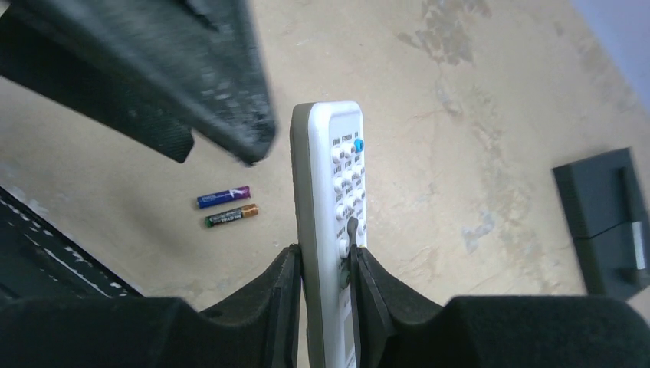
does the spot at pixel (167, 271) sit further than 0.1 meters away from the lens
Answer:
Yes
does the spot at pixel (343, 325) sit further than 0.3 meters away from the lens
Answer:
No
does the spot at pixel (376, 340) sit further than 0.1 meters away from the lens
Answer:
No
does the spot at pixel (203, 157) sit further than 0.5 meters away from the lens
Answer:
No
